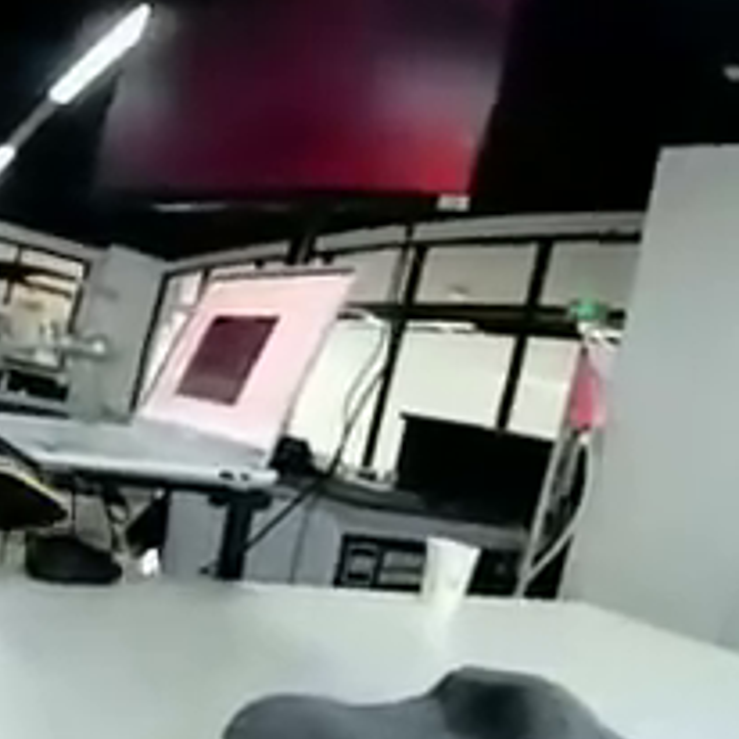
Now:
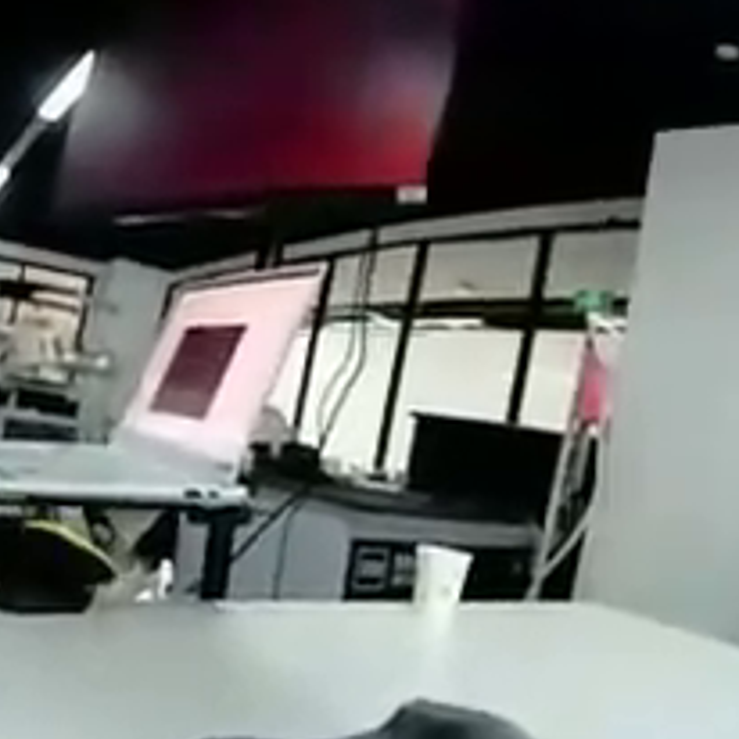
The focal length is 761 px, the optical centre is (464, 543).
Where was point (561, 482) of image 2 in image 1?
[549, 488]
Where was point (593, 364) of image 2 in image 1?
[587, 373]
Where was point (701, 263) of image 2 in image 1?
[698, 279]
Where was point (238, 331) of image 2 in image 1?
[269, 323]
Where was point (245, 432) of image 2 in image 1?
[276, 419]
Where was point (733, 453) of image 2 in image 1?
[721, 466]
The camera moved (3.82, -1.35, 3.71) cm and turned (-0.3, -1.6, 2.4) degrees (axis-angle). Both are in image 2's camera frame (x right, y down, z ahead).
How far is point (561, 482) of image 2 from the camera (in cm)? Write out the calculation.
Match in image 1: (549, 488)
Lens distortion: small
With the camera's turn undone = (549, 488) rotated by (0.3, 1.6, -2.4) degrees = (568, 480)
Shift in x = 568 - 561 = 7 px, too small to triangulate
Depth: about 282.8 cm
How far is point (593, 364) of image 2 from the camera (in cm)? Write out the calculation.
Match in image 1: (587, 373)
Lens distortion: small
With the camera's turn undone = (587, 373) rotated by (0.3, 1.6, -2.4) degrees = (602, 363)
Shift in x = 602 - 593 = 9 px, too small to triangulate
Depth: about 287.3 cm
